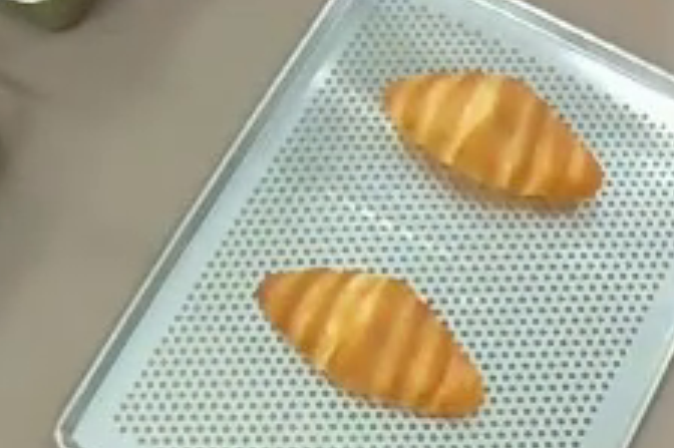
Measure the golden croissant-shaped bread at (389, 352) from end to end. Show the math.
Physical span: about 12.1 cm
Endpoints: (307, 271), (454, 417)
Apparent span = sqrt((454 - 307)^2 + (417 - 271)^2) = 207 px
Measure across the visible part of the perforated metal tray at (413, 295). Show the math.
Physical span: about 30.9 cm
Endpoints: (209, 185), (640, 419)
Apparent span = sqrt((640 - 209)^2 + (419 - 185)^2) = 490 px
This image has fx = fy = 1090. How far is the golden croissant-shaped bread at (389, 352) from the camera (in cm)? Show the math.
Depth = focal length * physical span / apparent span = 1090 * 12.1 / 207 = 63.7 cm
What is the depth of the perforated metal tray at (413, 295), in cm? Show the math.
Depth = focal length * physical span / apparent span = 1090 * 30.9 / 490 = 68.7 cm
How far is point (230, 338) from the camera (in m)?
0.669
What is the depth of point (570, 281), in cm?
67.2
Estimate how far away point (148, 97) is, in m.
0.716
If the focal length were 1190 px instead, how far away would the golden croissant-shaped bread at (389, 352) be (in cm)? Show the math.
Depth = focal length * physical span / apparent span = 1190 * 12.1 / 207 = 69.6 cm
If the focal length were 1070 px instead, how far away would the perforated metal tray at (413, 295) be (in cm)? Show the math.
Depth = focal length * physical span / apparent span = 1070 * 30.9 / 490 = 67.5 cm
